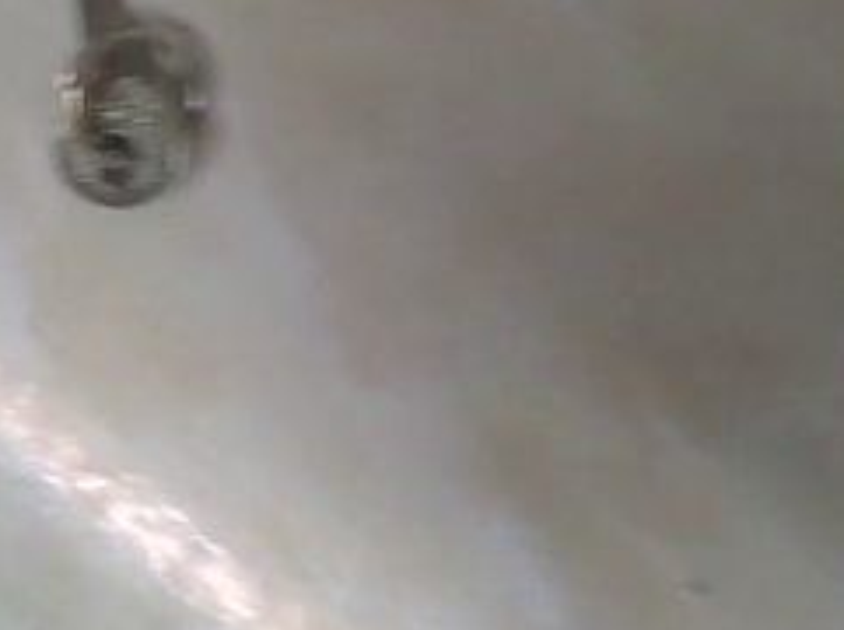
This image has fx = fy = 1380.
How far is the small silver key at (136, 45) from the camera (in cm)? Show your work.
Actual size ≈ 1.3 cm
Edges: (83, 43), (205, 48)
Apparent size = √((205 - 83)² + (48 - 43)²) = 122 px
Distance from the camera = focal length × actual size / apparent size = 1380 × 1.3 / 122 = 14.7 cm
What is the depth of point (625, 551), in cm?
15.2
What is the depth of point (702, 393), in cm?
15.0
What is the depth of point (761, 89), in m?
0.146
